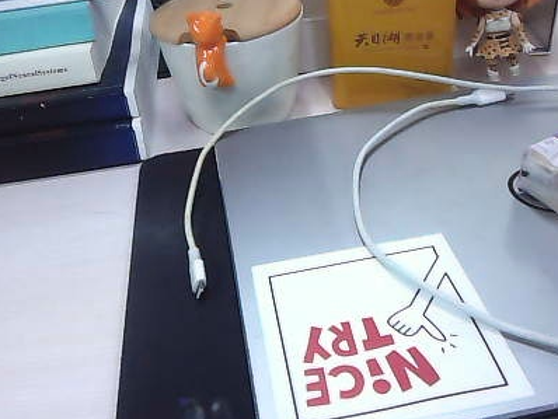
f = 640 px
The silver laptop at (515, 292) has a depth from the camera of 269 mm.
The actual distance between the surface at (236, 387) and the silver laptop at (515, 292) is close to 122 mm.
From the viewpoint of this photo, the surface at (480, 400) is 232 mm away.
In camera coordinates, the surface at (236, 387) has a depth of 270 mm.
